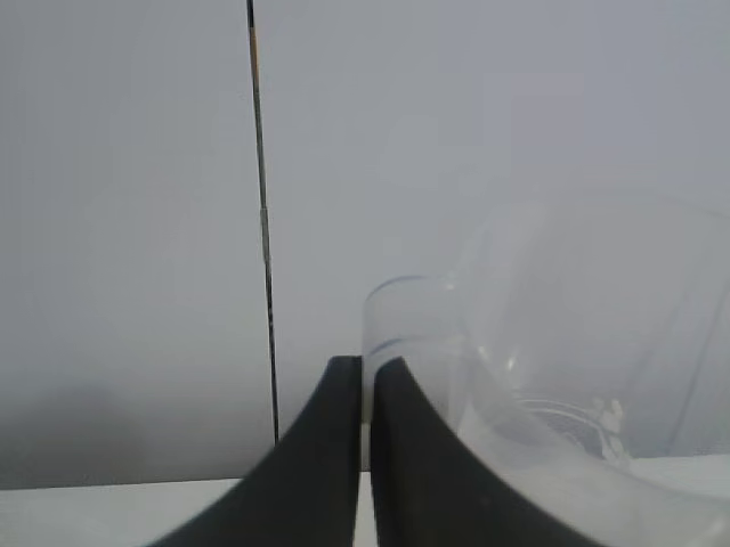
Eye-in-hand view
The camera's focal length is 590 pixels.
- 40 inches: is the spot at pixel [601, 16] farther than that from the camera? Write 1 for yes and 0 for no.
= 0
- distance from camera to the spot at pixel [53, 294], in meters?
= 0.472
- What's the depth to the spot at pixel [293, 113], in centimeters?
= 43.7
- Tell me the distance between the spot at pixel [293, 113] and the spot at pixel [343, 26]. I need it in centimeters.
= 7.1
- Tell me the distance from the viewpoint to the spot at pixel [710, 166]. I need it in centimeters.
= 47.3
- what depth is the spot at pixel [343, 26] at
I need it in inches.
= 16.4
